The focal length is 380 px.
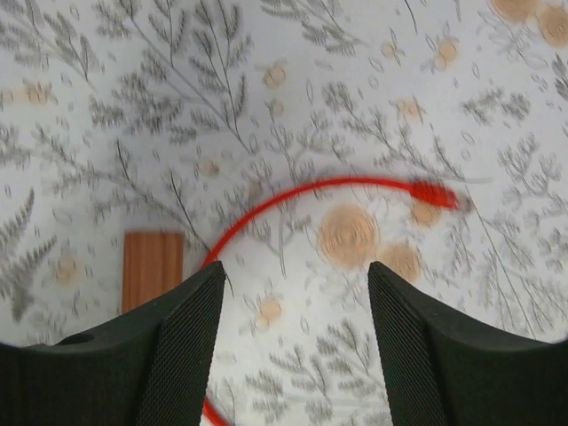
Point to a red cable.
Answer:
[298,191]

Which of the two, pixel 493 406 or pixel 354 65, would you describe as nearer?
pixel 493 406

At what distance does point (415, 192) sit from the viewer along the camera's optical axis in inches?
9.30

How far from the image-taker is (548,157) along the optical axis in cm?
25.8

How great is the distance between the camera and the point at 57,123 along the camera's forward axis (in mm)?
212

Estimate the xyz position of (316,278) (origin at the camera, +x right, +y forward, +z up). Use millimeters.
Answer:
(20, 236, -40)

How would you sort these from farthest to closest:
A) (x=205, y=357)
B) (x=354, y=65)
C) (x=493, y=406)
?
(x=354, y=65) → (x=205, y=357) → (x=493, y=406)

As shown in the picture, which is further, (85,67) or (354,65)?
(354,65)

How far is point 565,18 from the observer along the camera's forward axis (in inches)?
10.08

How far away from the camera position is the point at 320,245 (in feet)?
0.772

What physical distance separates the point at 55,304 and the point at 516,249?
0.292 m

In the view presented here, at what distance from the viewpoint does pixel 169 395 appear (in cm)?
8.7

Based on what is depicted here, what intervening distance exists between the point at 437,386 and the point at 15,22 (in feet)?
0.841

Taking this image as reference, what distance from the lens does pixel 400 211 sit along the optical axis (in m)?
0.243

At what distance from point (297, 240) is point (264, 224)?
23mm

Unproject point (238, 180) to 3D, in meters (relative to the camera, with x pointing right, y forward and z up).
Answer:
(-0.027, 0.227, 0.019)

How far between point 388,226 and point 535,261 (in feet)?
0.378

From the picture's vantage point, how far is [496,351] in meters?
0.052
